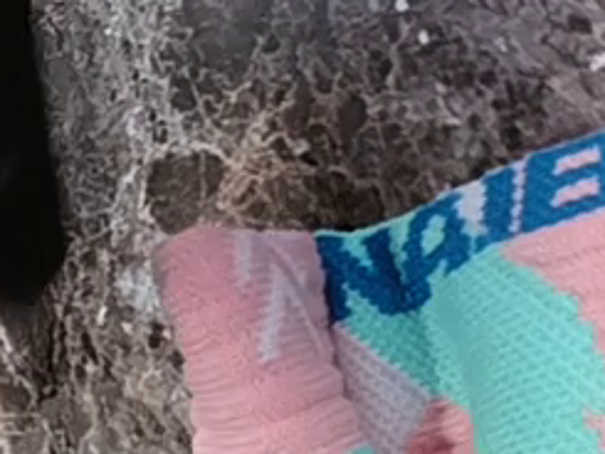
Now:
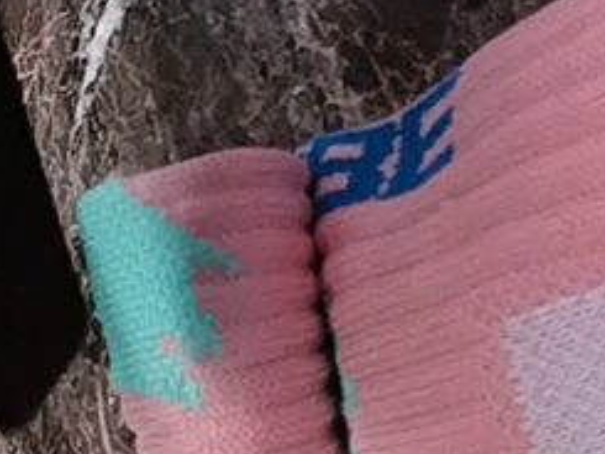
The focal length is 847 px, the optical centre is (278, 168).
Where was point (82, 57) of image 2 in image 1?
out of view
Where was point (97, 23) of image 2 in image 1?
out of view
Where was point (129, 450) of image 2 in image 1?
out of view
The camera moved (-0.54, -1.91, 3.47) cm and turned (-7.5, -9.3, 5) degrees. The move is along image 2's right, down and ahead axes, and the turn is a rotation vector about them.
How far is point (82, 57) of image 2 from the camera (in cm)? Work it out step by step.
Match in image 1: out of view, so can't triangulate
Estimated depth: about 16.9 cm
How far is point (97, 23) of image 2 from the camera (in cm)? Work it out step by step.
Match in image 1: out of view, so can't triangulate
Estimated depth: about 16.8 cm
